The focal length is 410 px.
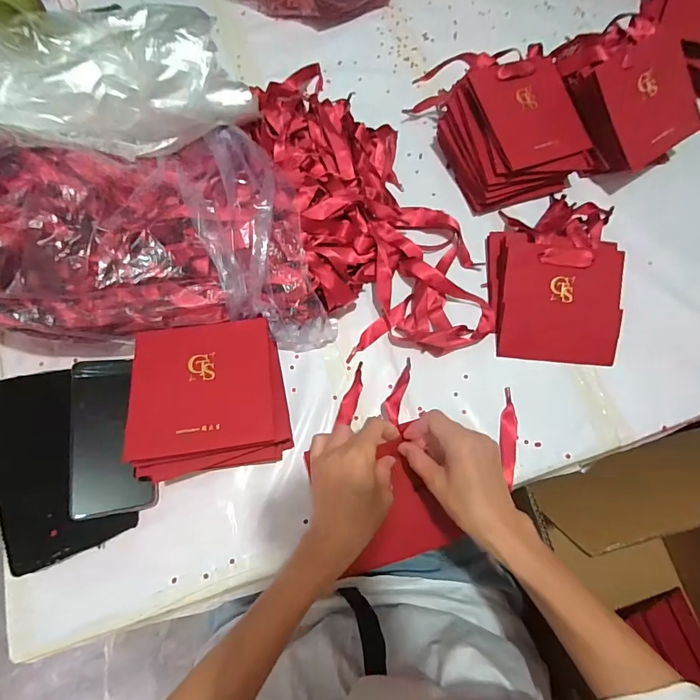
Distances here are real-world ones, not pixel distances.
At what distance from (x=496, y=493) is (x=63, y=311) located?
46.9 centimetres

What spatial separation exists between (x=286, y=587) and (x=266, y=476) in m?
0.143

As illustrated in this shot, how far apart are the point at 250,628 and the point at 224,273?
12.52 inches

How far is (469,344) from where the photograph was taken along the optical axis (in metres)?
0.502

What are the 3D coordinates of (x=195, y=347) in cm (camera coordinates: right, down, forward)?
(-16.4, -0.3, 43.6)

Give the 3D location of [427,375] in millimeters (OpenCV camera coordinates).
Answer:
(95, 31, 497)

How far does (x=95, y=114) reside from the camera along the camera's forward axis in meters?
0.466

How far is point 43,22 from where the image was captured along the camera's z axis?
46.5 cm

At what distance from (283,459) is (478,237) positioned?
1.275 ft

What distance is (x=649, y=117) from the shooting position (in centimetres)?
53.2

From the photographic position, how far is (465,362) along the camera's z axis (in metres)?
0.497

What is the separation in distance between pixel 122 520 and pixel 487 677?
397 millimetres

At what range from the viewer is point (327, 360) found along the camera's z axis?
1.640 ft

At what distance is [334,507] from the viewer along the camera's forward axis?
35.1cm

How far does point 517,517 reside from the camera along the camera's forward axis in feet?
1.171

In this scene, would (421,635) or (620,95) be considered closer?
(421,635)

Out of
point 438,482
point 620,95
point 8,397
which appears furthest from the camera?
point 620,95

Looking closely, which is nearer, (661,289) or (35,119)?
(35,119)

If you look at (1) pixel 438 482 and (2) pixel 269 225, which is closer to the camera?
(1) pixel 438 482

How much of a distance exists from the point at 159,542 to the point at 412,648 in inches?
11.36

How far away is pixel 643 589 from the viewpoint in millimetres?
787

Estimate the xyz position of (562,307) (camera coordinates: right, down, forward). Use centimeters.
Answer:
(25.8, -5.1, 49.6)

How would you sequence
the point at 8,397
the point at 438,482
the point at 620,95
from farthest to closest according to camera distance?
the point at 620,95 > the point at 8,397 > the point at 438,482
